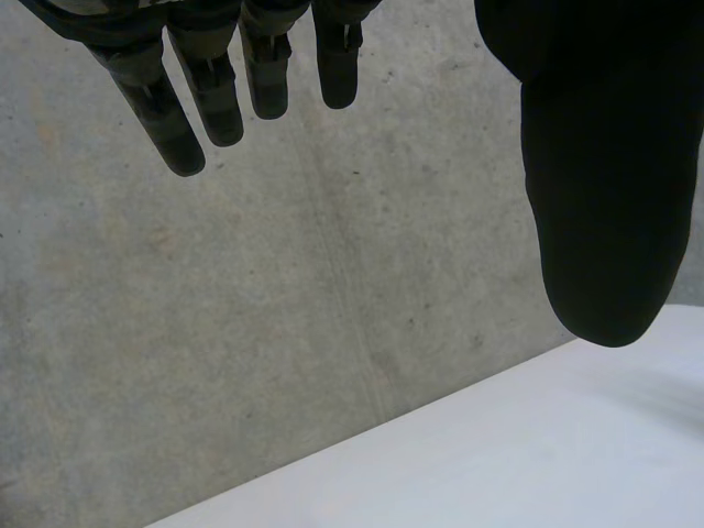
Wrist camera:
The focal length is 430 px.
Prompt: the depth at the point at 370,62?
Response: ~72.6 cm.

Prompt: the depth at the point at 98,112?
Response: ~61.4 cm.

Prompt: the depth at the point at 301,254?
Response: ~70.3 cm.

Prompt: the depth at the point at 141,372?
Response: ~64.1 cm.

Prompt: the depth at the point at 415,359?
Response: ~76.4 cm.

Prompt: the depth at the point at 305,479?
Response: ~64.0 cm.

